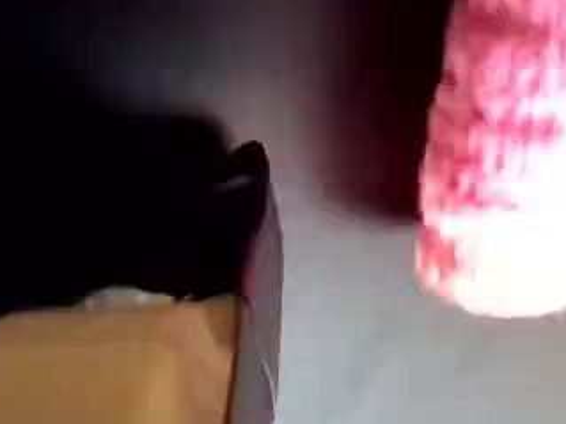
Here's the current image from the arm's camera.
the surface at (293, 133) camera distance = 6 in
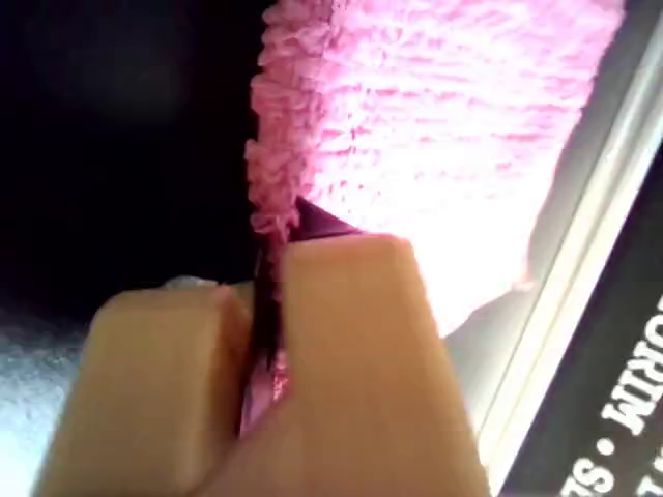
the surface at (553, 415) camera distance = 17 in
